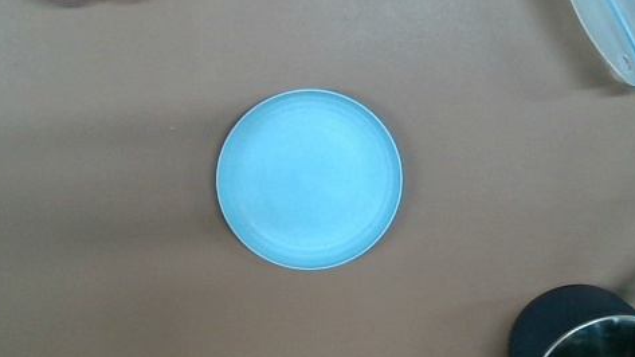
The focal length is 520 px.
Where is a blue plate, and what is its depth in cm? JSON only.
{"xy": [308, 164], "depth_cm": 58.0}
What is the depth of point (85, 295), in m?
0.615
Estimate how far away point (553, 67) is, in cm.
55.9
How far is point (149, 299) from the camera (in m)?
0.617
